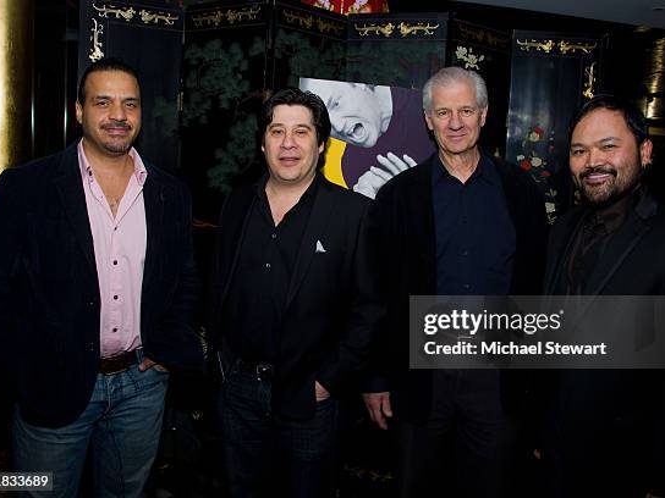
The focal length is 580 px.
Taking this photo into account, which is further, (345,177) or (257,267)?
(345,177)

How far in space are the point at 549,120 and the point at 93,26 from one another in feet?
10.5

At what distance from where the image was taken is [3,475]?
92.2 inches

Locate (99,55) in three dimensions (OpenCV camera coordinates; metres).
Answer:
(-1.41, -1.17, 3.55)

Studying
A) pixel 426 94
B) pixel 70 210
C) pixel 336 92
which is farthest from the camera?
pixel 336 92

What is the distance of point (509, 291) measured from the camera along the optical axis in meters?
2.33

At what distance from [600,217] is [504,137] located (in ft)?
7.76

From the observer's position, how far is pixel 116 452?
2255 mm

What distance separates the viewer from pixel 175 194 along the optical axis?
7.73 ft

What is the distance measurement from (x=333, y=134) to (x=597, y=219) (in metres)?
1.69

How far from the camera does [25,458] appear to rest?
2101 millimetres

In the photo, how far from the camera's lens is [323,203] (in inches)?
88.4

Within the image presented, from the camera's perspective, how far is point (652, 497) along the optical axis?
5.94 feet

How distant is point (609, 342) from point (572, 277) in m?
0.26

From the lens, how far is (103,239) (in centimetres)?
212

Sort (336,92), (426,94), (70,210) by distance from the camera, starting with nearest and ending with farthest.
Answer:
(70,210), (426,94), (336,92)

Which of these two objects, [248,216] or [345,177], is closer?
[248,216]

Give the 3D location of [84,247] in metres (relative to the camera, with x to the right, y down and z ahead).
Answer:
(-0.86, -0.01, 2.05)

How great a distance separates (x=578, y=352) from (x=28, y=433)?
195cm

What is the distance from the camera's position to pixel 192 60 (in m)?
3.71

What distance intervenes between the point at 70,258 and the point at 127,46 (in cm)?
205

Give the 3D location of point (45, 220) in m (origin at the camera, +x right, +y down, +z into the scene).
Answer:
(-1.00, -0.10, 2.04)

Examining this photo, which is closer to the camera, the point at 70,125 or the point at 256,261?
the point at 256,261
